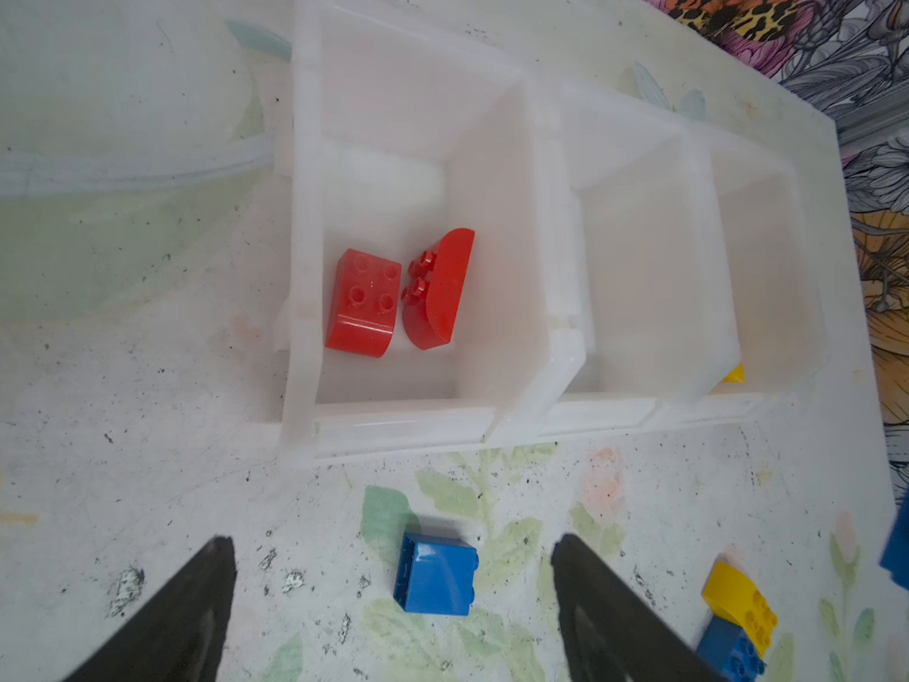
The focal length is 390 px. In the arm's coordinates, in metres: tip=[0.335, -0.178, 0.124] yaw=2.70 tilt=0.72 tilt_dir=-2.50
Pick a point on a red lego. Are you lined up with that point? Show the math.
Red lego: at (369, 277)
Where the gripper would land if it went straight down: (314, 479)
Gap right in the image ≈ 0.023 m
Gap up in the image ≈ 0.096 m
Image right, in the arm's axes = (cos(yaw), sin(yaw)) = (cos(2.70), sin(2.70)) = (-0.904, 0.427)
Image up, in the arm's axes = (-sin(yaw), cos(yaw)) = (-0.427, -0.904)
Move = gap right × image right + gap up × image up = 0.023 × (-0.904, 0.427) + 0.096 × (-0.427, -0.904) = (-0.062, -0.077) m
New position = tip + move = (0.335, -0.178) + (-0.062, -0.077) = (0.273, -0.255) m
Length of the move = √((-0.062)² + (-0.077)²) = 0.099 m
Lined up (within 0.02 m)? 0.099 ≥ 0.02, so no
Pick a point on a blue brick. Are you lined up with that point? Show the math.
Blue brick: at (439, 562)
Where the gripper would land if it went straight down: (314, 479)
Gap right in the image ≈ 0.063 m
Gap up in the image ≈ -0.041 m
Image right, in the arm's axes = (cos(yaw), sin(yaw)) = (cos(2.70), sin(2.70)) = (-0.904, 0.427)
Image up, in the arm's axes = (-sin(yaw), cos(yaw)) = (-0.427, -0.904)
Move = gap right × image right + gap up × image up = 0.063 × (-0.904, 0.427) + (-0.041) × (-0.427, -0.904) = (-0.039, 0.064) m
New position = tip + move = (0.335, -0.178) + (-0.039, 0.064) = (0.296, -0.114) m
Length of the move = √((-0.039)² + 0.064²) = 0.075 m
Lined up (within 0.02 m)? 0.075 ≥ 0.02, so no
